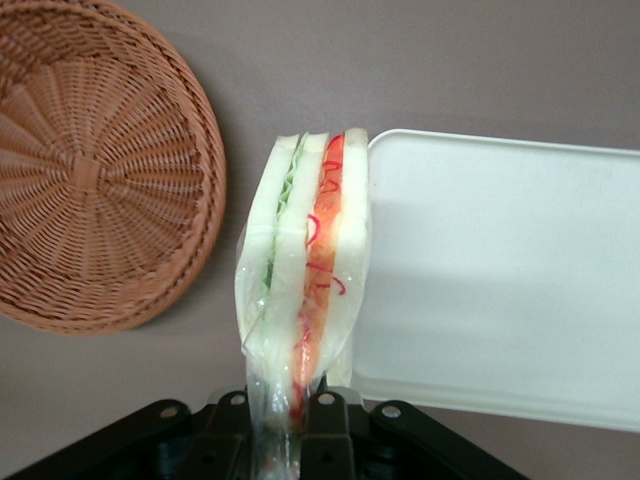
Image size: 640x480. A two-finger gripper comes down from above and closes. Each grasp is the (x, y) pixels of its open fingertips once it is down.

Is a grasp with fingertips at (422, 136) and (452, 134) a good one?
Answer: No

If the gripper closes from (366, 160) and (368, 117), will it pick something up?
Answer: No

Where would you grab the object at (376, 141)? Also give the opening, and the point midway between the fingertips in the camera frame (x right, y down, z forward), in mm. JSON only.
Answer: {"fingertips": [[481, 154], [483, 125]], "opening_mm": 26, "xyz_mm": [148, -97, 356]}

